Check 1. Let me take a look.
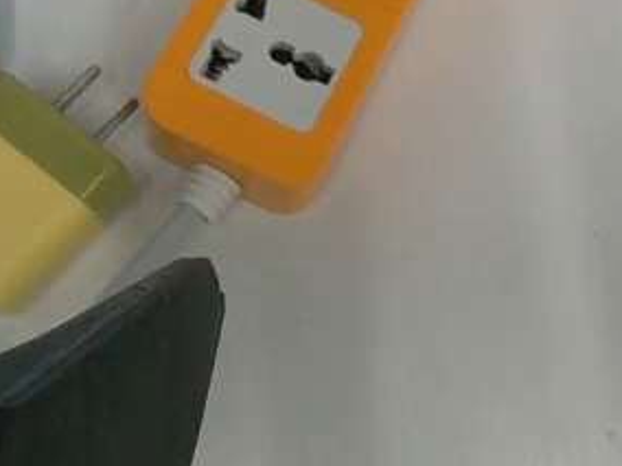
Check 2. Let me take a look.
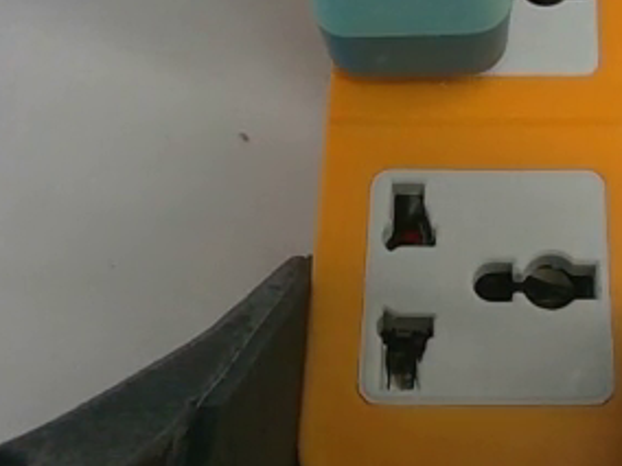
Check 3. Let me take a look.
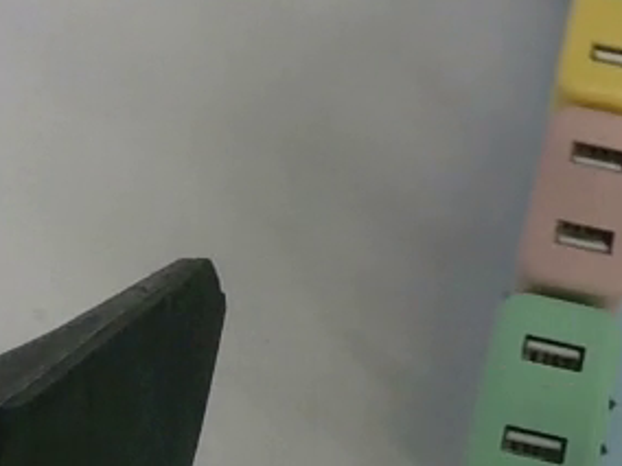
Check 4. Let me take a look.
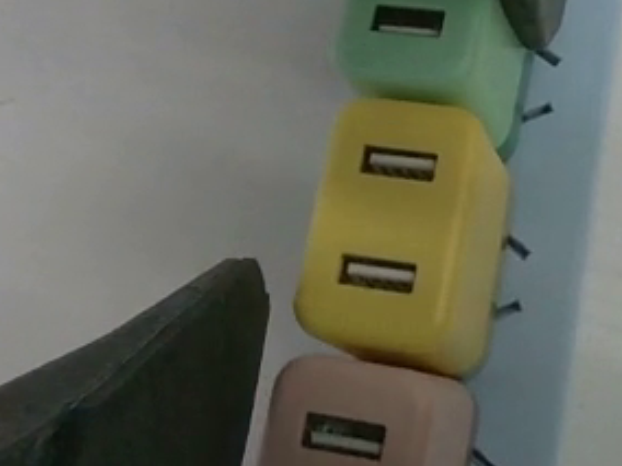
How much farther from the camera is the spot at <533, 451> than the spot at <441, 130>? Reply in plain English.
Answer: Seen from the camera, the spot at <533, 451> lies further off than the spot at <441, 130> by about 2.1 inches.
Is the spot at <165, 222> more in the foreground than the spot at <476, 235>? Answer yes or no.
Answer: No.
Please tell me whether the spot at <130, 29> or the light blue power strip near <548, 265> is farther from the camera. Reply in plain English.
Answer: As for the spot at <130, 29> and the light blue power strip near <548, 265>, the farther away is the spot at <130, 29>.
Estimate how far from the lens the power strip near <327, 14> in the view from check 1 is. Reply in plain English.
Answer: The power strip near <327, 14> in the view from check 1 sits 9.7 inches from the camera.
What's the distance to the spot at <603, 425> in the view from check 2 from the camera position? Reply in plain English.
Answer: Looking through the camera, the spot at <603, 425> in the view from check 2 is about 4.6 inches away.
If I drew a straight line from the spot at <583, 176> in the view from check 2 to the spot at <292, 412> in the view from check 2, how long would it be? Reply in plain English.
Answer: The distance of the spot at <583, 176> in the view from check 2 from the spot at <292, 412> in the view from check 2 is about 2.0 inches.
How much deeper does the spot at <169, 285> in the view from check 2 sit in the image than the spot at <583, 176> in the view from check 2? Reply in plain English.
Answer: Behind the spot at <583, 176> in the view from check 2, at a greater camera distance, sits the spot at <169, 285> in the view from check 2, by 1.8 inches.
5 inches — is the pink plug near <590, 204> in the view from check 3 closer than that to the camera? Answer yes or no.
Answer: No.
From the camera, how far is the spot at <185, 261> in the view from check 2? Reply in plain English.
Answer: From the lens, the spot at <185, 261> in the view from check 2 is about 7.0 inches away.
